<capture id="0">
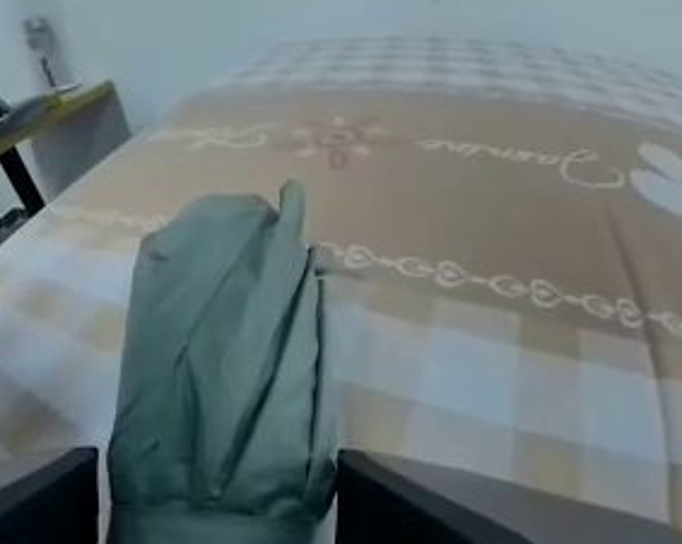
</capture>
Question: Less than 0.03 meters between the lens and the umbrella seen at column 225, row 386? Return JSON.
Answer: {"result": false}

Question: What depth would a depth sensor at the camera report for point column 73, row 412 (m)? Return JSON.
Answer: {"result_m": 0.137}

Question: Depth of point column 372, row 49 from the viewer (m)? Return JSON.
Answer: {"result_m": 0.606}

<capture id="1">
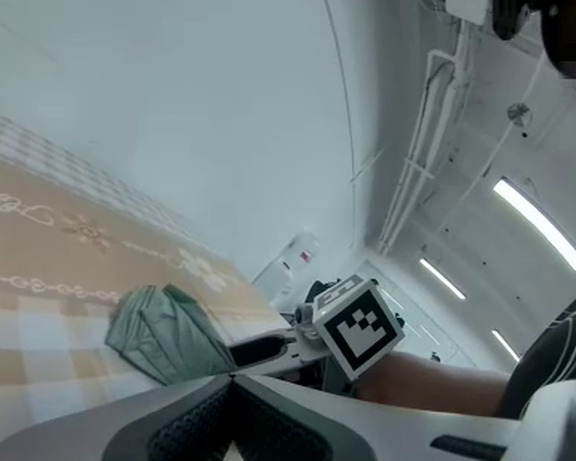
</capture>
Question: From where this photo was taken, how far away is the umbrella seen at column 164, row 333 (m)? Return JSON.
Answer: {"result_m": 0.179}

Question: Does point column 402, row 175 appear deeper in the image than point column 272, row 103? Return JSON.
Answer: {"result": true}

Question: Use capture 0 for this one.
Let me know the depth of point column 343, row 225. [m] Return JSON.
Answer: {"result_m": 0.245}

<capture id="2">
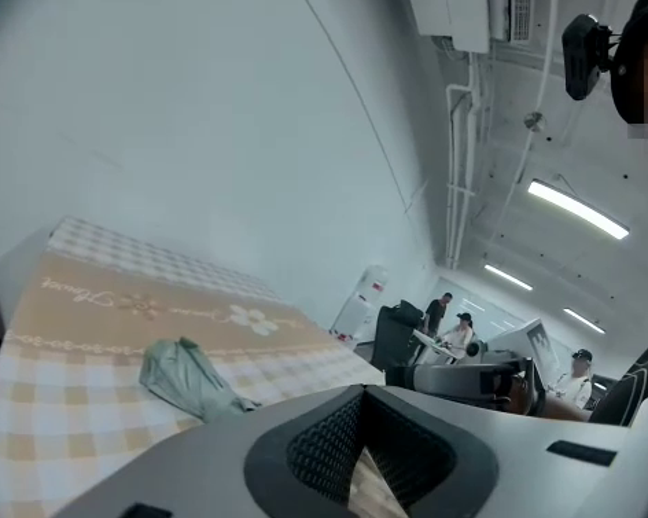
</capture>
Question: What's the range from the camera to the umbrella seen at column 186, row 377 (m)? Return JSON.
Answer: {"result_m": 0.250}

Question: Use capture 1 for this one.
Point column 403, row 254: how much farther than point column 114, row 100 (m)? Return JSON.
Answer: {"result_m": 4.359}

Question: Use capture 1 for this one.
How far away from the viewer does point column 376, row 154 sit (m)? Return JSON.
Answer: {"result_m": 2.709}

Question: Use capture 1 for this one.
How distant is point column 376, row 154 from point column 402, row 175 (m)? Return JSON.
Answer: {"result_m": 0.437}

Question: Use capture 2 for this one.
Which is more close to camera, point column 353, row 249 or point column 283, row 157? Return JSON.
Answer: {"result": "point column 283, row 157"}

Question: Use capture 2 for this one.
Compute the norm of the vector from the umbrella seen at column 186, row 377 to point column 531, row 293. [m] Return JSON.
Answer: {"result_m": 5.949}

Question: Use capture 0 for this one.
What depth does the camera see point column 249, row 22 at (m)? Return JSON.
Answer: {"result_m": 0.768}

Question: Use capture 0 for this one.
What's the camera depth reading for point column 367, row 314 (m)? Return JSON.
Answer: {"result_m": 0.191}

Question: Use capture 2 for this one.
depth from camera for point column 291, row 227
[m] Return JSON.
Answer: {"result_m": 1.380}

